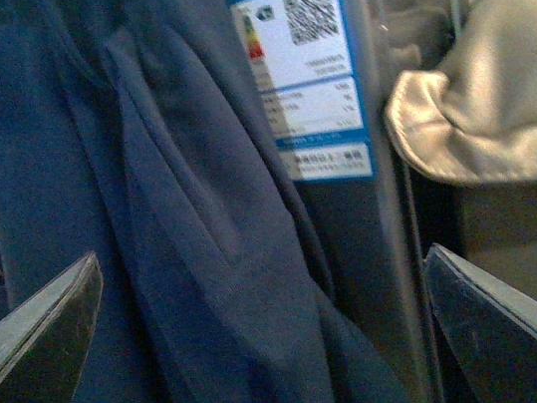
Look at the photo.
gap fingertips the hanging clothes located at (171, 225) = 6.3 centimetres
the blue-bordered energy label lateral displacement from the gripper axis = 4.0 centimetres right
the beige cloth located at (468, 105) L/R of the jaws = Right
forward reach from the jaw tips to the blue-bordered energy label = 14.7 centimetres
wrist frame vert delta from the gripper's centerline to the blue-bordered energy label = 0.9 centimetres up
